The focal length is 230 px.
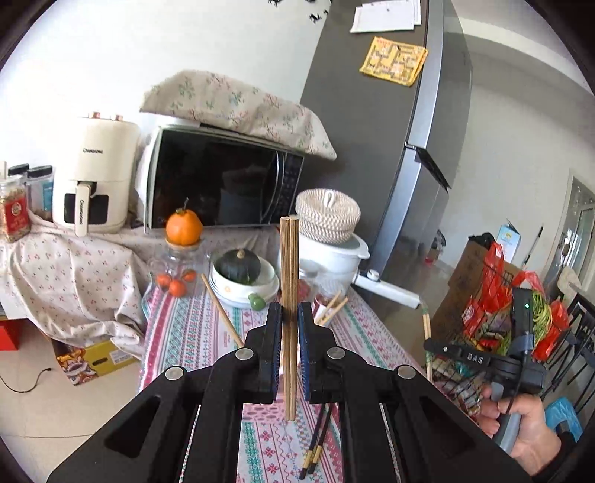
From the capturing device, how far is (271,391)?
67 millimetres

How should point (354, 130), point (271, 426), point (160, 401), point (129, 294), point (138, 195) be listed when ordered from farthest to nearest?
1. point (354, 130)
2. point (138, 195)
3. point (129, 294)
4. point (271, 426)
5. point (160, 401)

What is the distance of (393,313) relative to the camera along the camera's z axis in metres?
1.288

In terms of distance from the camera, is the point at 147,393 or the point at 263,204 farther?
the point at 263,204

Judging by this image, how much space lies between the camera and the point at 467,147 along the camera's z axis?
7.214 feet

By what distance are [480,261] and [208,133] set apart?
1.285 metres

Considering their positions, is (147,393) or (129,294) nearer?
(147,393)

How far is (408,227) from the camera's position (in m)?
0.746

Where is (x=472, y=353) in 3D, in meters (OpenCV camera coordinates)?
(0.196, 0.110, 0.168)

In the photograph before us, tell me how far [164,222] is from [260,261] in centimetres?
27.5

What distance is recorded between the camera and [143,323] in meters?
0.540

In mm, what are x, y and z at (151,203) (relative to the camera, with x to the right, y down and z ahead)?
(-326, -112, 456)

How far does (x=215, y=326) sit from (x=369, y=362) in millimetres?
353

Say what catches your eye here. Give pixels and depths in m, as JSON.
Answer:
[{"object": "fridge", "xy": [391, 149], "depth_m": 0.667}, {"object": "microwave", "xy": [223, 182], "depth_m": 0.575}, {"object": "green squash", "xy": [240, 271], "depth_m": 0.506}]

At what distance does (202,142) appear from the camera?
0.474 meters

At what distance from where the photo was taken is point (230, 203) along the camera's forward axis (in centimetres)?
62.3

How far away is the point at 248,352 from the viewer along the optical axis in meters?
0.081

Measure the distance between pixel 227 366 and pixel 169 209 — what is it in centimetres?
52.9
